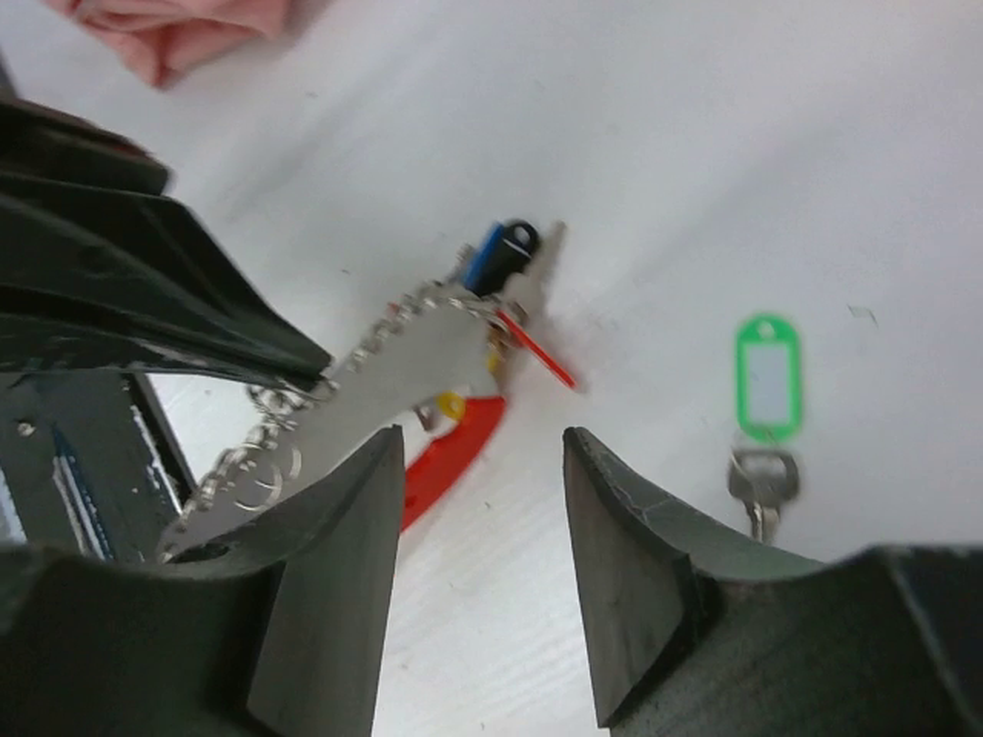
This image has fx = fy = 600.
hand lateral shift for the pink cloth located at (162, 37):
Left 18.2 cm.
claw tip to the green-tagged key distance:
13.6 cm.
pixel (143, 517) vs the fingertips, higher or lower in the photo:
Lower.
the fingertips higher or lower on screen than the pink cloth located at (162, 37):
Lower.
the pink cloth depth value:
33.4 cm.
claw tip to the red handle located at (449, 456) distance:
10.4 cm.
